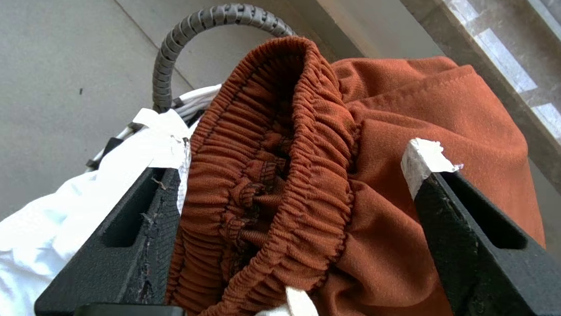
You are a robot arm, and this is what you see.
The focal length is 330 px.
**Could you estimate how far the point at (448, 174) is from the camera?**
9 centimetres

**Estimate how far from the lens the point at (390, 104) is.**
17 centimetres

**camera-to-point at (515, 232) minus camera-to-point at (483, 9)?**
-29 centimetres

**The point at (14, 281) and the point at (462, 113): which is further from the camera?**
the point at (14, 281)

